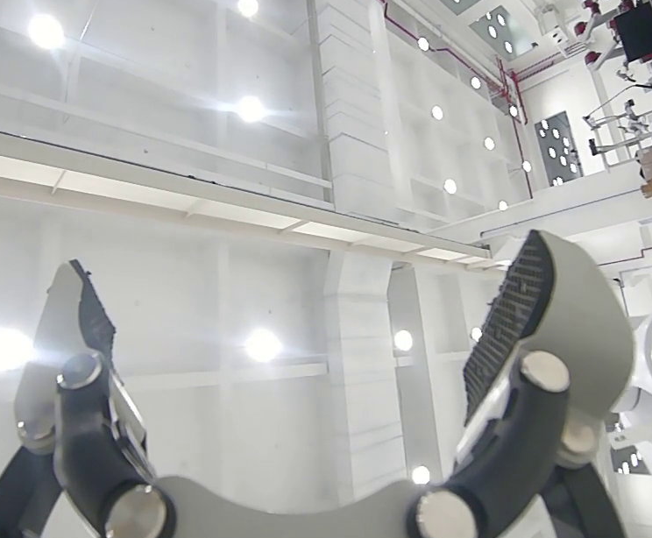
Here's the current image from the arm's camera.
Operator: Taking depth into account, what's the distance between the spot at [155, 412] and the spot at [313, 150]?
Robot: Approximately 228 cm.
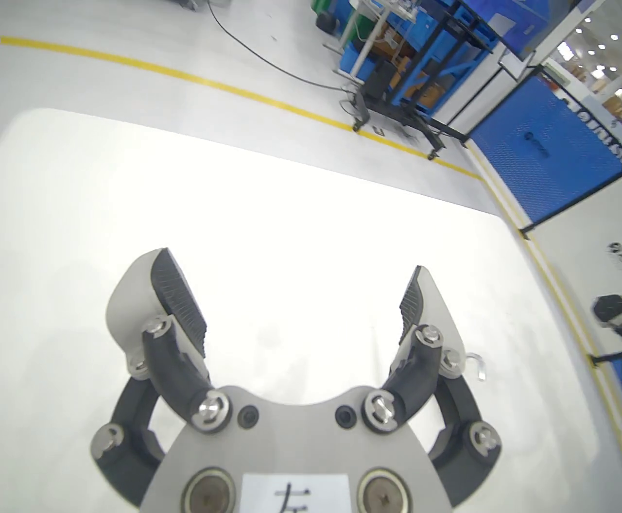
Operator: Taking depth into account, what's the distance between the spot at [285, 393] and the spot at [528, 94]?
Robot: Approximately 384 cm.
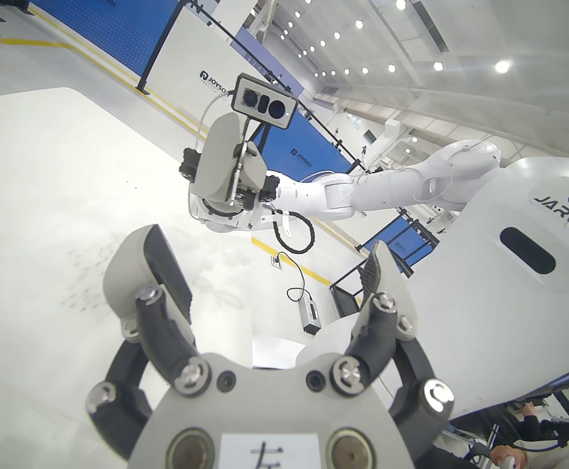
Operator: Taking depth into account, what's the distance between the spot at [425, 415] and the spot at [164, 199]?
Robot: Approximately 52 cm.
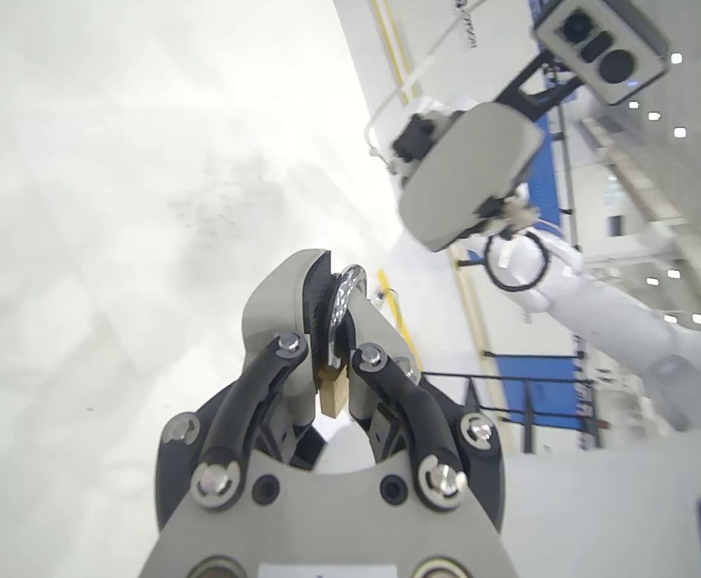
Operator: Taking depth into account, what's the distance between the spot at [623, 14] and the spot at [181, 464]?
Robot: Approximately 25 cm.
